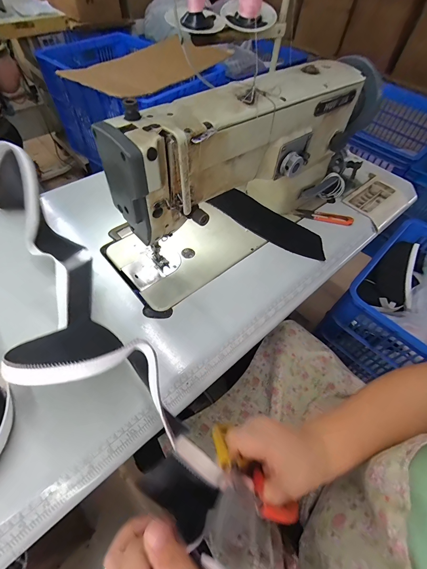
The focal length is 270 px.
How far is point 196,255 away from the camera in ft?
1.64

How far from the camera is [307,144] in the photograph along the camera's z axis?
453 mm

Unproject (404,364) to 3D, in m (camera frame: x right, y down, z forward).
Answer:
(0.458, 0.192, 0.650)

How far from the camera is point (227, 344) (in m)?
0.41

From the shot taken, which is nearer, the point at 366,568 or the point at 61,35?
the point at 366,568

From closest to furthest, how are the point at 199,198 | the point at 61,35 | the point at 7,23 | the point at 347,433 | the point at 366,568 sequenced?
the point at 366,568 → the point at 347,433 → the point at 199,198 → the point at 7,23 → the point at 61,35

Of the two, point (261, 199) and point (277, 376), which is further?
point (261, 199)

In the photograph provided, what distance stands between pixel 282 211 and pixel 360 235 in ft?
0.56

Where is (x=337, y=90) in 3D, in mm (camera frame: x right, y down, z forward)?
(188, -295, 411)

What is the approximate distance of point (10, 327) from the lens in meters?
0.39

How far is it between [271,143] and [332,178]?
0.26m

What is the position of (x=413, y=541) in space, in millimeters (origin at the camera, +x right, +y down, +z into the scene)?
(147, 189, 200)

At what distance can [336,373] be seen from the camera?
0.54m

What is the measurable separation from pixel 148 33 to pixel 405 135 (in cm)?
187.0

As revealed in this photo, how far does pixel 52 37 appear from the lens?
119.1cm

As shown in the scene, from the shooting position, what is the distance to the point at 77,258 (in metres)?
0.47

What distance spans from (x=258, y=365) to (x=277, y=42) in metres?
0.78

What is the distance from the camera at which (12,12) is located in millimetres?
1159

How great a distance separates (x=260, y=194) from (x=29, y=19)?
1342 millimetres

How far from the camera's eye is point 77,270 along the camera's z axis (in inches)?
16.71

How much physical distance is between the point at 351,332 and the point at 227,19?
79.5cm

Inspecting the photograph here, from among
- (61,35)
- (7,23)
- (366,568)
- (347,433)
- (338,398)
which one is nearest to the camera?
(366,568)

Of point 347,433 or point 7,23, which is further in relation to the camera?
point 7,23
